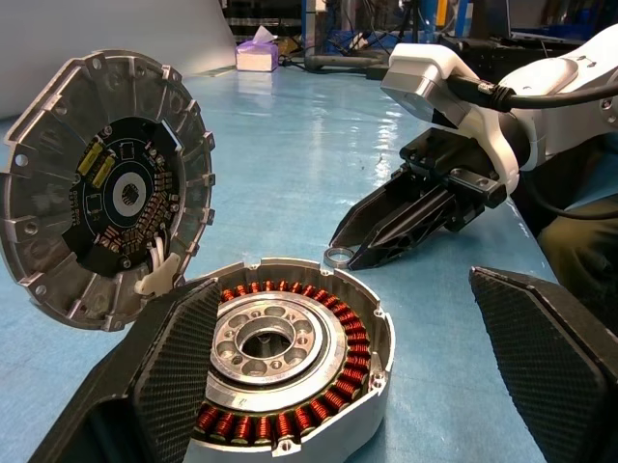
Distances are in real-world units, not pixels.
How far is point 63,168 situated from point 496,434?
0.170 m

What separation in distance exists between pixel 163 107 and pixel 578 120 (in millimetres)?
245

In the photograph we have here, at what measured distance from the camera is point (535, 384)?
0.075m

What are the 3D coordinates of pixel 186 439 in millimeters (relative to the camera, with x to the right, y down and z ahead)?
(-27, 43, 80)

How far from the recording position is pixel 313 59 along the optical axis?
953mm

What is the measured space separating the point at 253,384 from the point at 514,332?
0.081 meters

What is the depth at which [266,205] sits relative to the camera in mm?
299

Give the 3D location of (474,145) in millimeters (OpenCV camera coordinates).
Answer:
(95, -56, 224)

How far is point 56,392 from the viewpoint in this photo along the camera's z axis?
0.499 ft

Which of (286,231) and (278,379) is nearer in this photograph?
(278,379)

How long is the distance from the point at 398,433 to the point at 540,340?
8.9 cm

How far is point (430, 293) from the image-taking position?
8.28 inches

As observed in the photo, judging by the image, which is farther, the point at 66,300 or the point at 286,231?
the point at 286,231

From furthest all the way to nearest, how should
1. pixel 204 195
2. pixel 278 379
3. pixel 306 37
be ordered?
pixel 306 37, pixel 204 195, pixel 278 379

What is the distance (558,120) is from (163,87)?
0.230 metres

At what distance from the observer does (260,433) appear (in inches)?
4.39

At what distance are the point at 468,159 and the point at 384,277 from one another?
0.085m

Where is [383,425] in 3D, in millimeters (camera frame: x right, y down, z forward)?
(27, 72, 145)

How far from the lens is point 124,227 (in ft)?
0.426

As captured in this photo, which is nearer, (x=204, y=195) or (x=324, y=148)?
(x=204, y=195)

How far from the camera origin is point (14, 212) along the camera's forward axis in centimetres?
8.8

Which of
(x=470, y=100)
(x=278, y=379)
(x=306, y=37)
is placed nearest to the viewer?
(x=278, y=379)

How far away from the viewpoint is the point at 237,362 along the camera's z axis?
136 mm
